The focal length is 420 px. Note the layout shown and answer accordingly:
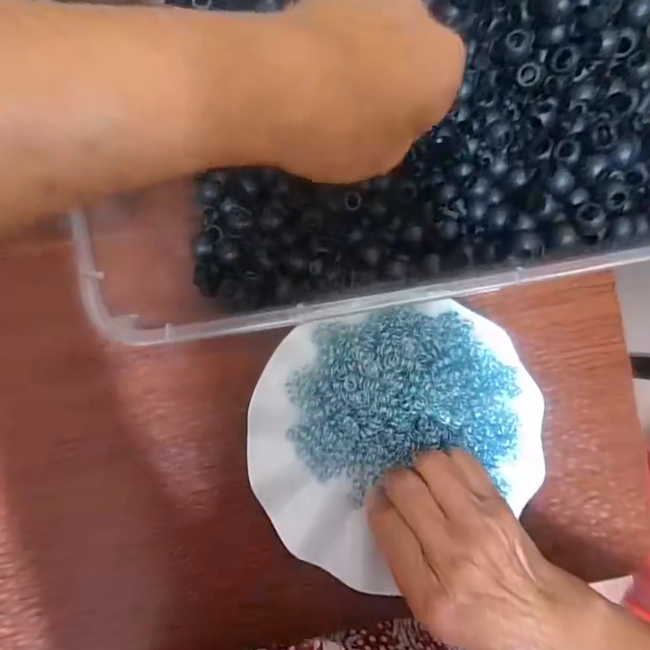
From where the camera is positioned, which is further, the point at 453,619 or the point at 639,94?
the point at 639,94

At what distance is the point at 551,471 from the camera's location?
0.29m

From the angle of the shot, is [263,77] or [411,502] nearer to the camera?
[263,77]

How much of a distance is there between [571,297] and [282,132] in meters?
0.26

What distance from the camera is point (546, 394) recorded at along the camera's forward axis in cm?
29.9

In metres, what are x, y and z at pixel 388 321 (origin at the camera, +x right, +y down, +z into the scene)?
(0.040, -0.002, 0.260)

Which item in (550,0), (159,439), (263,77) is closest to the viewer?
(263,77)

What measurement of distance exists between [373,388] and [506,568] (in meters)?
0.11

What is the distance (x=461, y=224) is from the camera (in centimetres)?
24.2

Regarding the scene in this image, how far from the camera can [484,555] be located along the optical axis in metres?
0.20

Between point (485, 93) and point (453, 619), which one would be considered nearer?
point (453, 619)

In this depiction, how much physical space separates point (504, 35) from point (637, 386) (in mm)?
895

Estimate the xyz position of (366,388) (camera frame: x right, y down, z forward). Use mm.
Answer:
(26, 39, 259)

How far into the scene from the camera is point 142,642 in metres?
0.26

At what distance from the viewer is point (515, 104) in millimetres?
234

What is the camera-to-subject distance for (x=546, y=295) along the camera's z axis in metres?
0.30

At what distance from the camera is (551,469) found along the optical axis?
11.56 inches

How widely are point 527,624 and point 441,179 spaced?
24.2 centimetres

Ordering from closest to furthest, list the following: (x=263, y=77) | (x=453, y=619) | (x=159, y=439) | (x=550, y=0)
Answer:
(x=263, y=77), (x=453, y=619), (x=550, y=0), (x=159, y=439)

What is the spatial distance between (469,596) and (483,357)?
13.0cm

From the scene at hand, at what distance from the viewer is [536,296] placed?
0.30 meters

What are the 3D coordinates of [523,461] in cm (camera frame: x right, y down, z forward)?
(12.6, 8.7, 26.7)

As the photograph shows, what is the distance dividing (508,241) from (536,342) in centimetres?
11.1
